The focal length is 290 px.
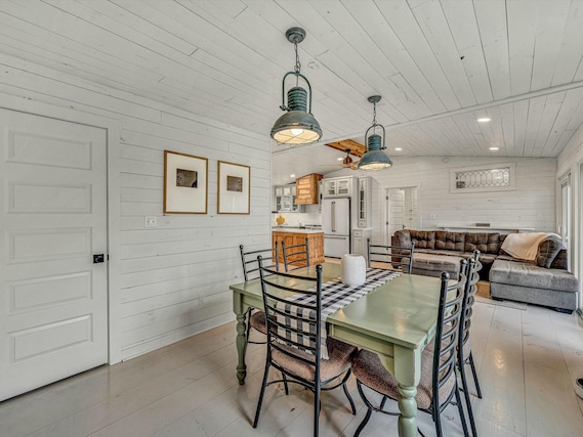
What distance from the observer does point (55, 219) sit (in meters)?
2.19

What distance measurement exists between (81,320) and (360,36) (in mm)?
2902

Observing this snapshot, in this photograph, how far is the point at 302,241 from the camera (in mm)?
6765

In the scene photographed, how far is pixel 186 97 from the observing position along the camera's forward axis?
2.67m

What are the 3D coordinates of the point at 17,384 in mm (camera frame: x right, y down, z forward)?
(-1929, 1169, 2050)

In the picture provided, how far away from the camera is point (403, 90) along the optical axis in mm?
2556

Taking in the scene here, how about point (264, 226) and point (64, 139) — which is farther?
point (264, 226)

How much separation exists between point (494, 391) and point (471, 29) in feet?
7.94

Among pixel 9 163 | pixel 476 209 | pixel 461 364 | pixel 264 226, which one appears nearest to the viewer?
pixel 461 364

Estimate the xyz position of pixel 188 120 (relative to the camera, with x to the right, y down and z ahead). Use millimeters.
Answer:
(-1062, -1007, 2996)

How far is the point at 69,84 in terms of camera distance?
7.28 feet

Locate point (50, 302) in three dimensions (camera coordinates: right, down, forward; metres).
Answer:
(-1.80, 0.63, 2.18)

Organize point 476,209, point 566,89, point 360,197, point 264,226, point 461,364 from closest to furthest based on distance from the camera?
point 461,364 → point 566,89 → point 264,226 → point 476,209 → point 360,197

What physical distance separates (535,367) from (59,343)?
12.5ft

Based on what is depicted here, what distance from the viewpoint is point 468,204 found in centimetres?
628

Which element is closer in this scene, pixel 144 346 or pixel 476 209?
pixel 144 346

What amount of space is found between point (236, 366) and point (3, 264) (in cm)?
183

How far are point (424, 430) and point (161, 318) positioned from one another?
91.9 inches

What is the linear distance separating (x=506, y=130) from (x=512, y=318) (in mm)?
2432

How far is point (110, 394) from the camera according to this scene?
2.09 metres

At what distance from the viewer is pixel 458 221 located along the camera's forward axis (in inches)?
251

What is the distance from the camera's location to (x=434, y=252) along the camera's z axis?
5.96 meters

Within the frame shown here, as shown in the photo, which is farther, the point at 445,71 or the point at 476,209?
the point at 476,209
